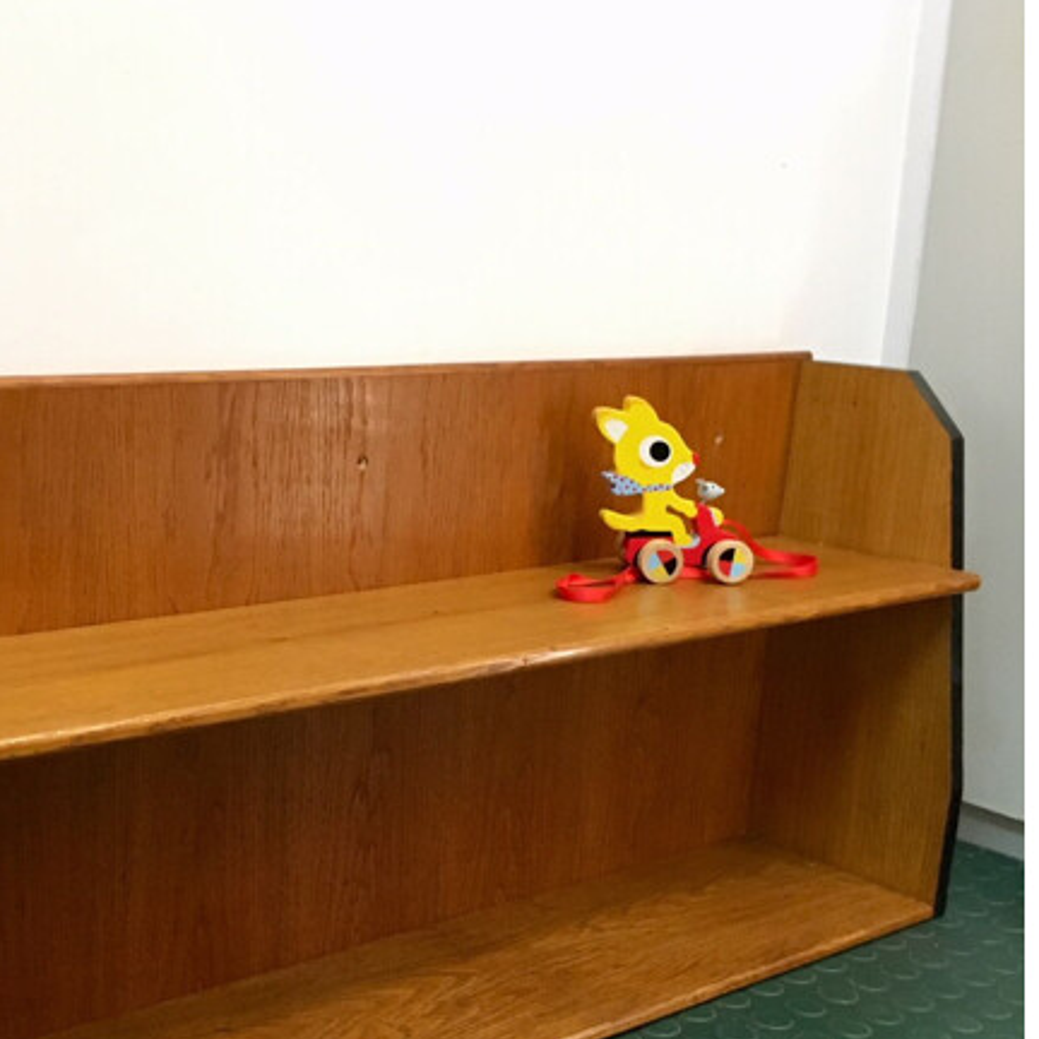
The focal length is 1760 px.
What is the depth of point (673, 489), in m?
2.457
